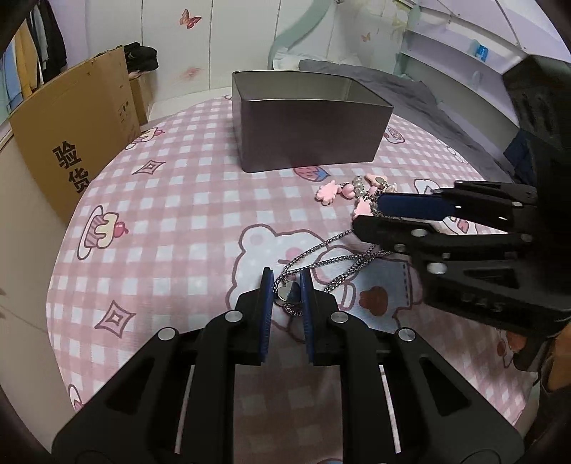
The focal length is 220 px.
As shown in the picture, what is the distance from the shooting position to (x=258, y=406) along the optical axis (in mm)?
81

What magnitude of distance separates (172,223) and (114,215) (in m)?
0.060

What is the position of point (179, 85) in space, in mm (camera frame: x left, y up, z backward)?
(639, 796, -1023)

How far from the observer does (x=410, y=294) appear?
13.0 centimetres

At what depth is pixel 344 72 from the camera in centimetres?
104.1

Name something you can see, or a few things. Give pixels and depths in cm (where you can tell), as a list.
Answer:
- pink checked cartoon cloth [171,221]: 14.6 cm
- cardboard box [71,135]
- silver chain necklace [321,264]
- grey metal tin [306,125]: 16.5 cm

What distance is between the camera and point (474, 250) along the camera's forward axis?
2.77 inches

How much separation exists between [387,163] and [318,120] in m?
0.107

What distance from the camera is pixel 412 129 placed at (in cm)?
31.4

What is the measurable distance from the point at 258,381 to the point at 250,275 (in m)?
0.063

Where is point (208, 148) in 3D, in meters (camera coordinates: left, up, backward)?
(0.079, 0.072, -0.205)

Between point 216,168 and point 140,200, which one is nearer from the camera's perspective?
point 140,200

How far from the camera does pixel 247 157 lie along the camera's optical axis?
0.176 metres

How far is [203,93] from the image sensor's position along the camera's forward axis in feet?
3.559

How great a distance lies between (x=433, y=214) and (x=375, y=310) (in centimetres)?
7.6

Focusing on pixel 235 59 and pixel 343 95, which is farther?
pixel 235 59

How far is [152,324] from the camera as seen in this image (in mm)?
100

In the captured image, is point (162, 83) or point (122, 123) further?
point (162, 83)
